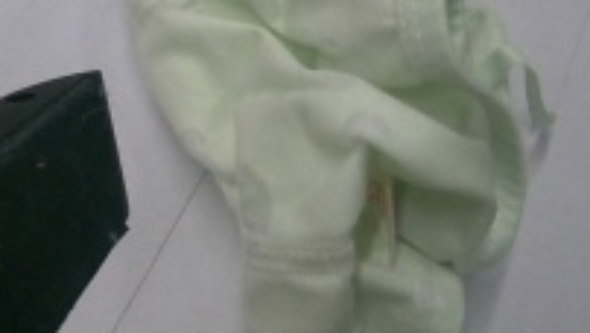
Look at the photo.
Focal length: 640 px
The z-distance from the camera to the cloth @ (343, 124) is 13 cm.
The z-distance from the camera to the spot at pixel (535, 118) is 19 cm.
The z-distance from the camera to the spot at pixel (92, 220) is 9 cm.
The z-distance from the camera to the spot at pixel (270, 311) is 14 cm.
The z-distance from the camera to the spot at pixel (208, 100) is 18 cm.
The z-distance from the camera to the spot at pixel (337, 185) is 13 cm.
